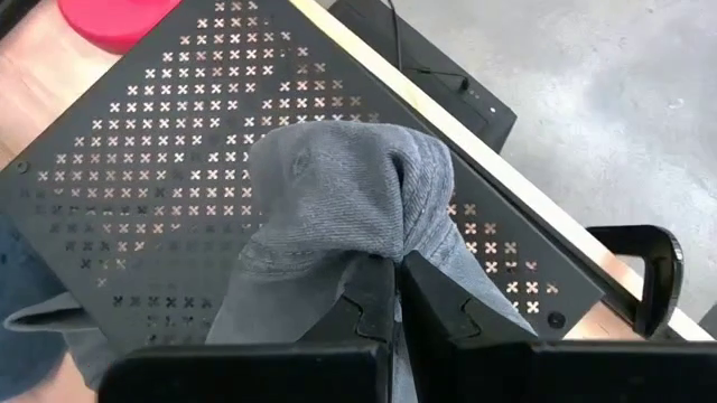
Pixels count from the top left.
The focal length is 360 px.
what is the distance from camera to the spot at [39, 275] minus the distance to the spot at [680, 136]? -82.2 centimeters.
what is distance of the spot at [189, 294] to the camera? 22.5 centimeters.
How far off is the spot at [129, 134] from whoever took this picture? 24.0 centimeters.
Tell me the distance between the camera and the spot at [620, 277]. 33.4 centimeters.
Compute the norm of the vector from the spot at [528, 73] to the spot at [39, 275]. 133.1 centimeters.
